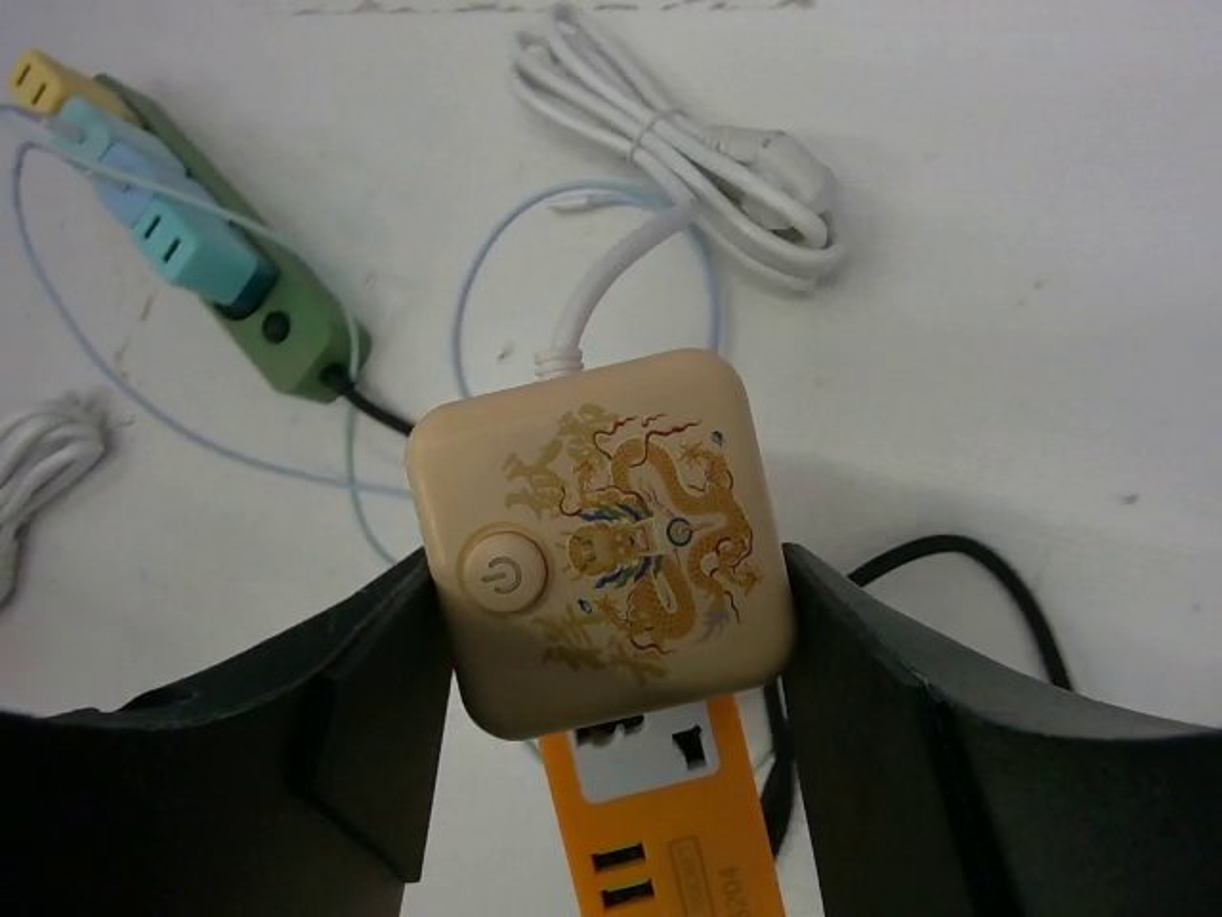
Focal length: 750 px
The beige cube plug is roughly 5.4cm across.
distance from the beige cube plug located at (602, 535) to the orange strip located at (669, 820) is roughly 9.5cm
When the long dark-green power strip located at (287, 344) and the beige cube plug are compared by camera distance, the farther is the long dark-green power strip.
